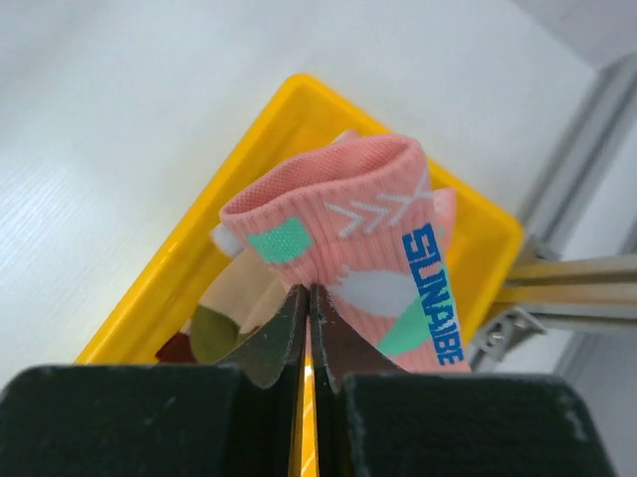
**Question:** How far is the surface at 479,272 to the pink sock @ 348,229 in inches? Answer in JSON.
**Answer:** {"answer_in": 9.9}

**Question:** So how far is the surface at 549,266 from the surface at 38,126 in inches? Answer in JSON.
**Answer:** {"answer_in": 17.9}

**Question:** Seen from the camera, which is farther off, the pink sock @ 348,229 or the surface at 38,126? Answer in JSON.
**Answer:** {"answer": "surface at 38,126"}

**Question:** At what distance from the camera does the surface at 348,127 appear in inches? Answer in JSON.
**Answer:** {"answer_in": 13.4}

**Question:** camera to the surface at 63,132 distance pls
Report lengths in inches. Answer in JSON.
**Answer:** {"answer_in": 13.9}

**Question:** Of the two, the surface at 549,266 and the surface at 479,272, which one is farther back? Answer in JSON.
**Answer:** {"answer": "surface at 479,272"}

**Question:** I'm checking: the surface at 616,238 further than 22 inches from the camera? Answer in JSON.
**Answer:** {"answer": false}

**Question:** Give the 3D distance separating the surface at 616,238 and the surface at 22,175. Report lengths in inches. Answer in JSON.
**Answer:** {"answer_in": 23.9}

